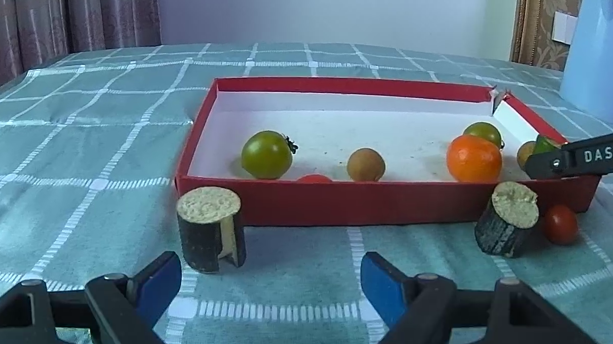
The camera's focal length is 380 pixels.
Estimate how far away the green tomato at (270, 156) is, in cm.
25.3
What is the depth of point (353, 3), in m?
1.098
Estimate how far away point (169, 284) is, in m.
0.121
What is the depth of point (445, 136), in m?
0.334
